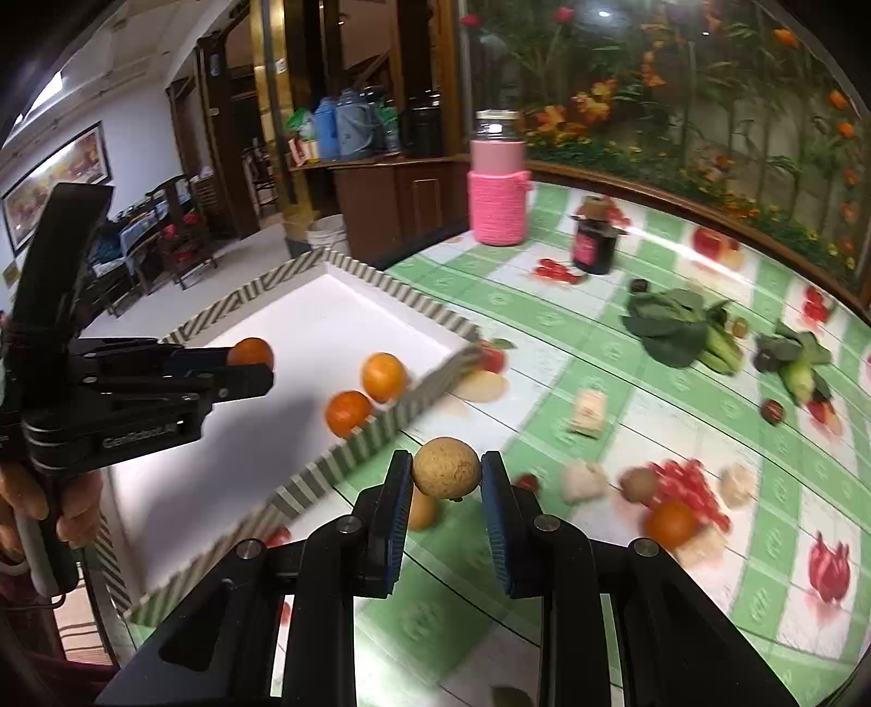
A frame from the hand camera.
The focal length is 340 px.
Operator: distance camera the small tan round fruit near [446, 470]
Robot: About 4.2 inches from the camera.
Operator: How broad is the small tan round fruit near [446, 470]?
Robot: Maybe 0.9 inches.
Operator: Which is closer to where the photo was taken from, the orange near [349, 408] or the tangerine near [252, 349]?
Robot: Closer: the tangerine
